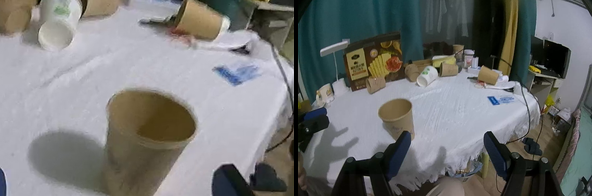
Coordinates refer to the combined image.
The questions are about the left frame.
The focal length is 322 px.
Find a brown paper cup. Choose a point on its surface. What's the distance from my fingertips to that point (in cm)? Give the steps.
Where the fingertips would meet: pixel (106, 166), depth ~ 13.1 cm
Brown paper cup: pixel (147, 144), depth ~ 22.4 cm
Ahead = object depth - fingertip depth = 22.4 - 13.1 = 9.3 cm
Right of the fingertips ~ 2.9 cm
Down from the fingertips ~ 0.9 cm
Straight-line distance = sqrt(ahead**2 + right**2 + down**2) = sqrt(9.3**2 + 2.9**2 + 0.9**2) = 9.8 cm
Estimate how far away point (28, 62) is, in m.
0.448
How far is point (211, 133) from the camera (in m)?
0.385
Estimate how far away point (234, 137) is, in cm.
38.3
